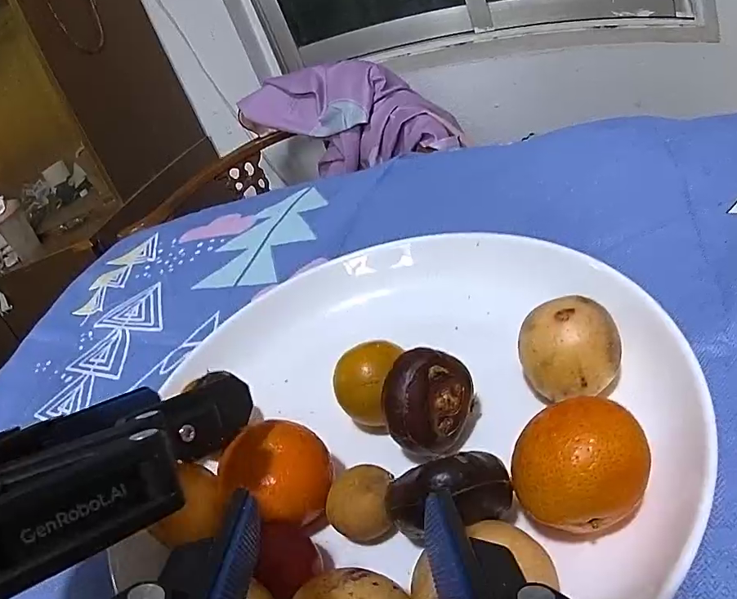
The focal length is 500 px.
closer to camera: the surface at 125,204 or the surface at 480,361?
The surface at 480,361.

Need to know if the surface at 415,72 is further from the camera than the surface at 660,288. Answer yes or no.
Yes.

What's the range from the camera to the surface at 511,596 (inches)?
About 2.8 in.

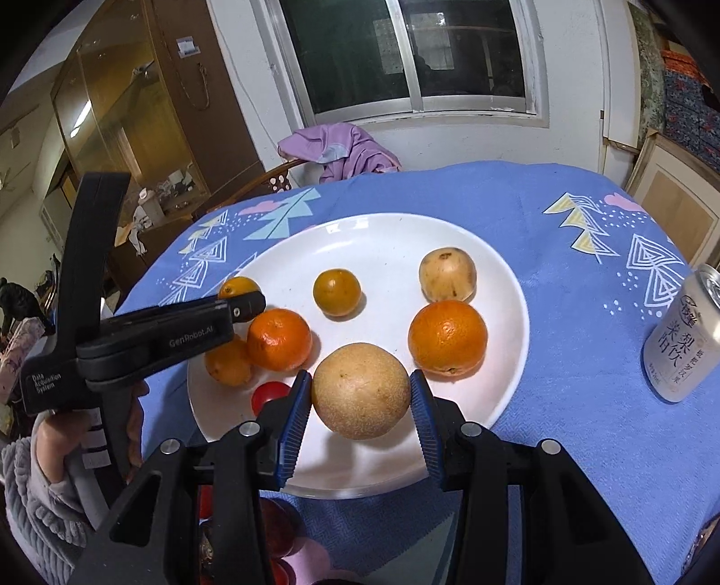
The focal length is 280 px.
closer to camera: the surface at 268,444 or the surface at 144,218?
The surface at 268,444.

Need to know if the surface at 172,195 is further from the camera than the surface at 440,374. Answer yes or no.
Yes.

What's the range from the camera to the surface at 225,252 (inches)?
About 14.8 in.

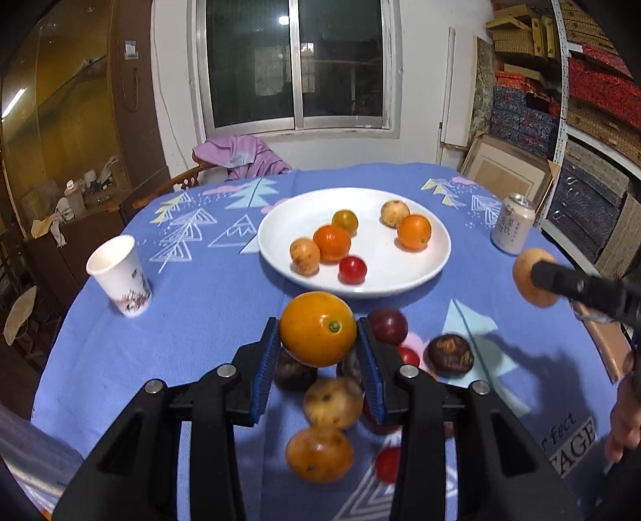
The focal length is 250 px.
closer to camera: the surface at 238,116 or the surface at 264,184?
The surface at 264,184.

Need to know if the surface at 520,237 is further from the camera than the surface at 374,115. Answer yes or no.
No.

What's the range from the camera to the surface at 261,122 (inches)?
About 49.6 in.

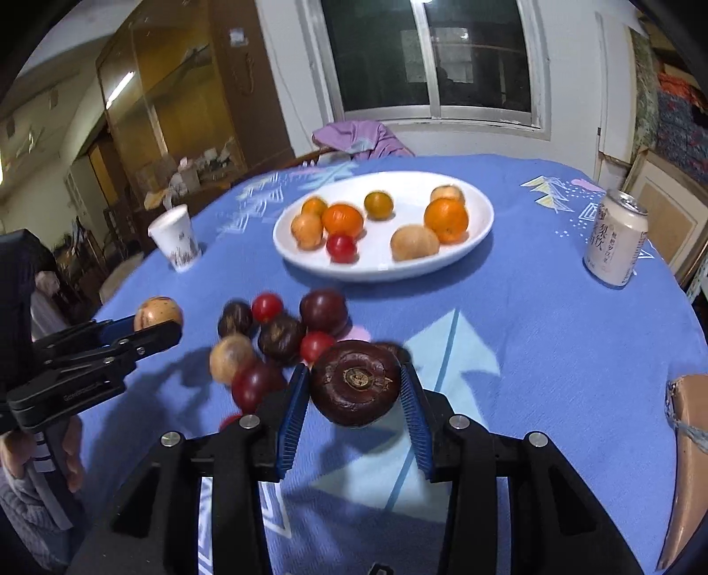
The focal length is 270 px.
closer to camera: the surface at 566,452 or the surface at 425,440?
The surface at 425,440.

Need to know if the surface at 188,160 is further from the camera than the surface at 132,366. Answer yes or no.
Yes.

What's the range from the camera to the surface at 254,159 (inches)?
About 44.0 in.

